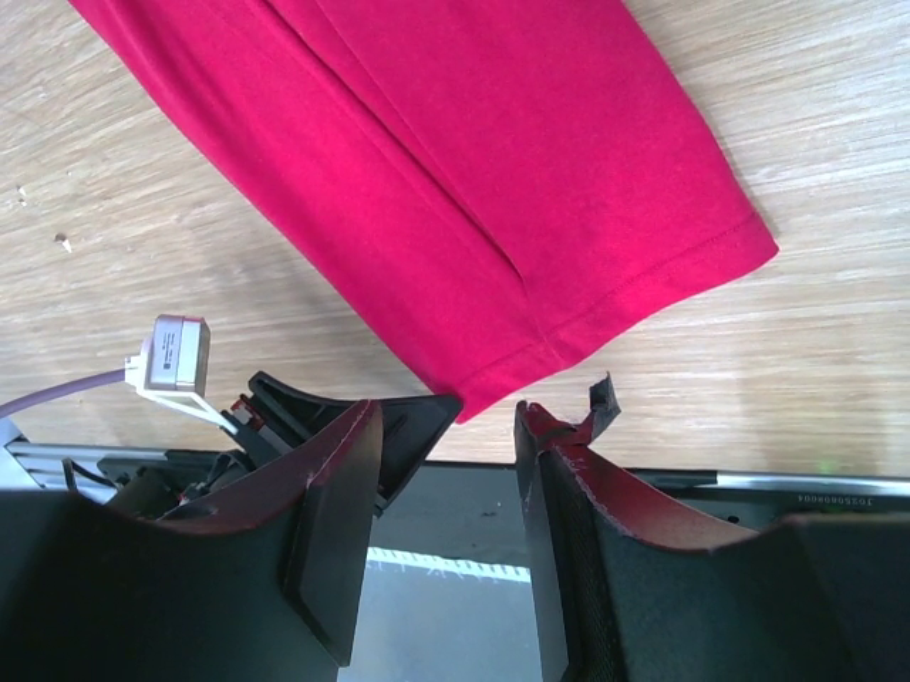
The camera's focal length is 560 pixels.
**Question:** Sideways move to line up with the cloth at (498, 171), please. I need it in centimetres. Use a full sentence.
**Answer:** The lateral move that lines the hand up with the cloth at (498, 171) is 2.2 cm right.

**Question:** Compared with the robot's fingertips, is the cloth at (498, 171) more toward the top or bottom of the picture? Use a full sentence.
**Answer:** The cloth at (498, 171) is nearer the top of the picture than the robot's fingertips.

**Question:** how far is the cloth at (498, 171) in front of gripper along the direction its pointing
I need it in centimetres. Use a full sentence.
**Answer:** The cloth at (498, 171) lies ahead of the gripper tips, along the gripper axis, by 15.4 cm.

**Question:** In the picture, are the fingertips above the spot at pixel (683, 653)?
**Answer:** Yes.

